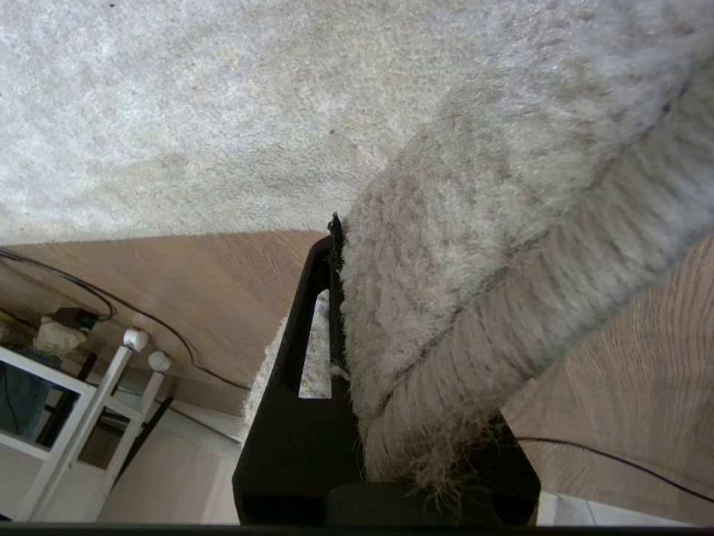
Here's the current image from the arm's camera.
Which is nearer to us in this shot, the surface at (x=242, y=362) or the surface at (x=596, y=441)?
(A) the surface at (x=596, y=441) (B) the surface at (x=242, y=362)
(A)
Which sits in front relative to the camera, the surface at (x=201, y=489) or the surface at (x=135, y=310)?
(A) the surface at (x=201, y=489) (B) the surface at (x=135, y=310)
(B)
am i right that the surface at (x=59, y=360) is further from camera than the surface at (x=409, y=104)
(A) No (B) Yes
(B)
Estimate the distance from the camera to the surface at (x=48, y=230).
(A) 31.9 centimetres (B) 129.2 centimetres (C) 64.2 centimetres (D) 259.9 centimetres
(C)
